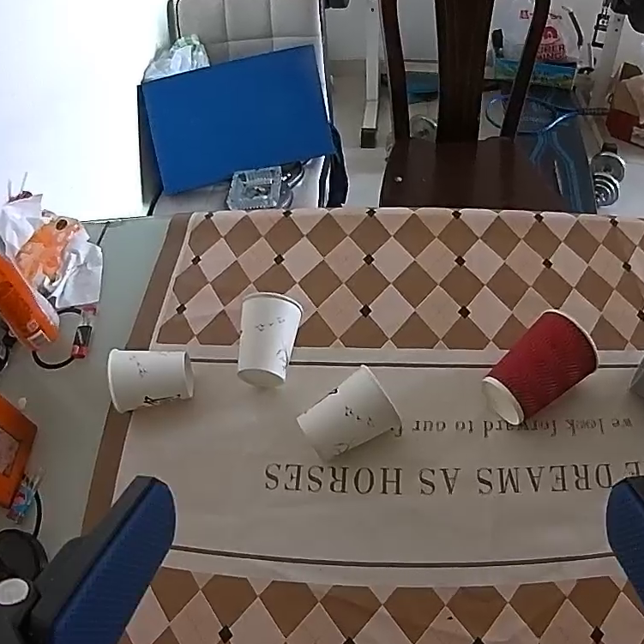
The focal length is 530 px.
Let me know whether the white paper cup at (357,412) exceeds 3 cm in width. Yes or no? yes
Measure the white paper cup at (357,412) for me, longest side. My estimate is 9.0 cm.
What's the length of the vector from the red ribbed cup at (552,353) to the white paper cup at (357,412)? Around 21.1 cm.
